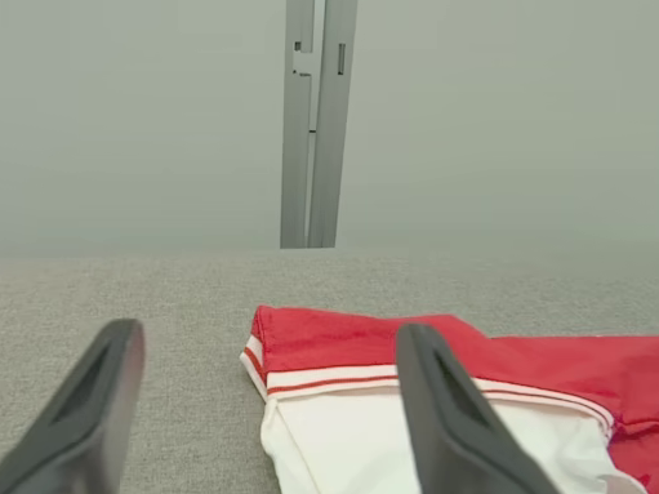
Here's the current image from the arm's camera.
Does the spot at pixel (658, 38) lie beyond 1000 millimetres of the camera?
Answer: no
Does the spot at pixel (246, 286) lie beyond 320 millimetres of the camera?
Answer: yes
Does the spot at pixel (590, 187) lie beyond 400 millimetres of the camera?
Answer: yes
